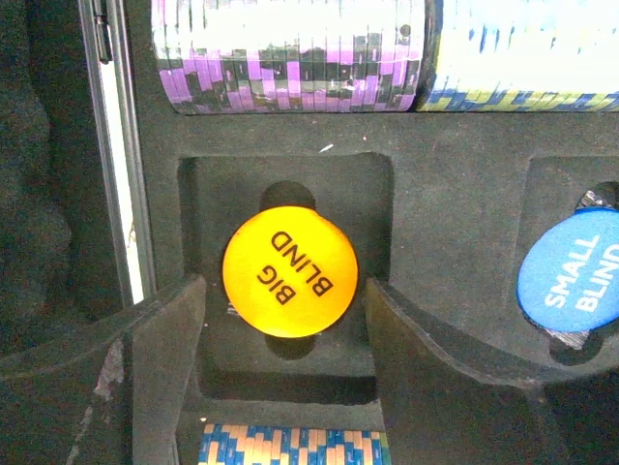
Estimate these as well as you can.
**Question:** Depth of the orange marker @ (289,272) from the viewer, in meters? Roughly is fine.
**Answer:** The orange marker @ (289,272) sits about 0.15m away.

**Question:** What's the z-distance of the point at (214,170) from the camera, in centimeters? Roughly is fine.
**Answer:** Approximately 14cm.

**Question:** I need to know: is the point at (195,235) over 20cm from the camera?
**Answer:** no

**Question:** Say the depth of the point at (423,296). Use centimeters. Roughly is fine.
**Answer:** About 14cm from the camera.

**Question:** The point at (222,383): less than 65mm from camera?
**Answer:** no

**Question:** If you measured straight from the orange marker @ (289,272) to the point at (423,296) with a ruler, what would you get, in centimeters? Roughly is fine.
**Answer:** Close to 5cm.

